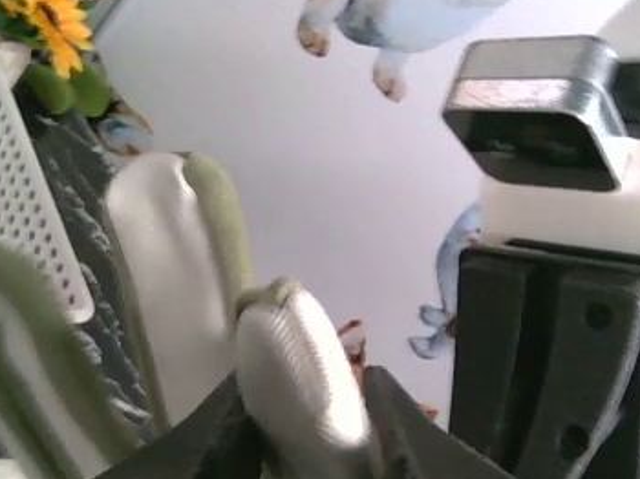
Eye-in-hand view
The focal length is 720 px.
[request] Is the surface at (434, 361) less than 0.4 metres from the camera?
A: Yes B: No
[reply] B
[request] Is the surface at (99, 11) less than 0.6 metres from the camera?
A: No B: Yes
[reply] A
[request] Is the surface at (21, 192) less than 0.3 metres from the camera?
A: No B: Yes
[reply] A
[request] Is the surface at (74, 287) less than 0.2 metres from the camera?
A: Yes B: No
[reply] B
